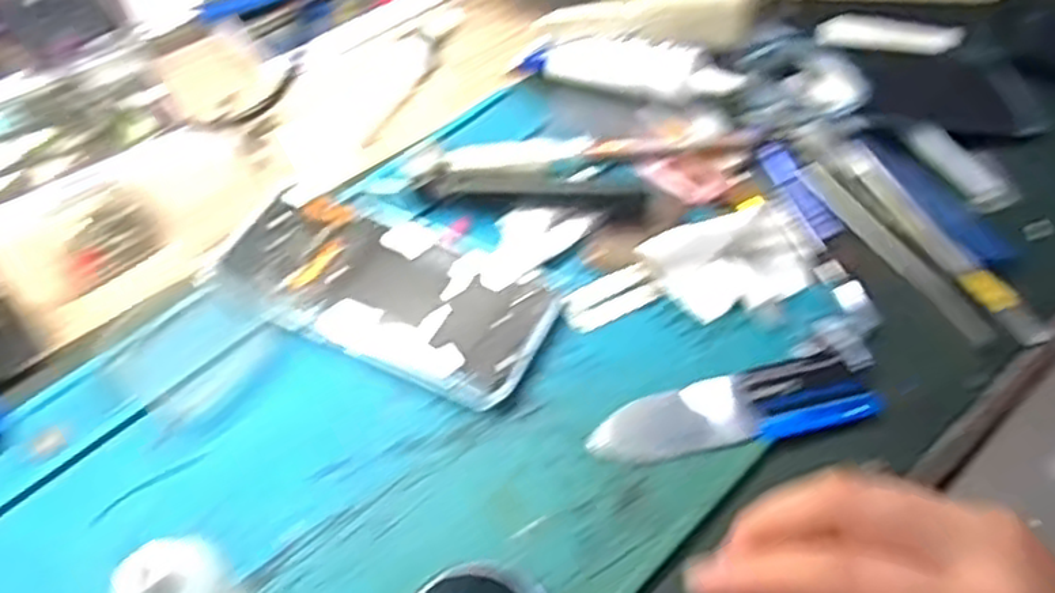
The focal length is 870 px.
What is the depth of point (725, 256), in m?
0.412
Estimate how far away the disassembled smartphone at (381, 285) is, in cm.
41.8
